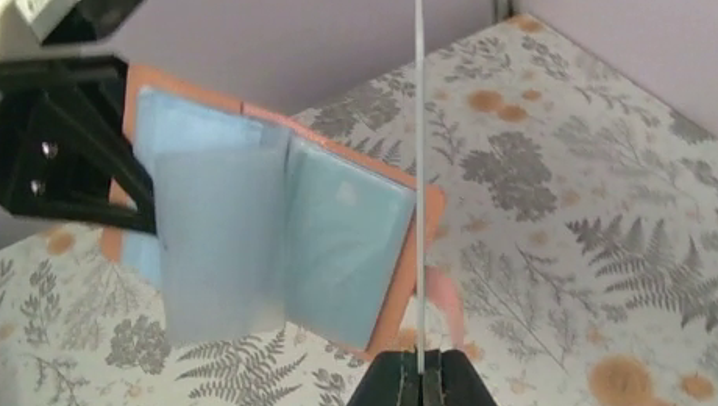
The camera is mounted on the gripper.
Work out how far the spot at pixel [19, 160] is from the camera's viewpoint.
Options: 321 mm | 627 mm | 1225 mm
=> 321 mm
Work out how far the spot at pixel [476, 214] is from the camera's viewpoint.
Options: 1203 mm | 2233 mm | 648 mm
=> 648 mm
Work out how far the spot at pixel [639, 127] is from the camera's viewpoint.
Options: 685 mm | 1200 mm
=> 685 mm
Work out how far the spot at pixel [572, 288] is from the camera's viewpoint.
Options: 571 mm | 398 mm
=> 571 mm
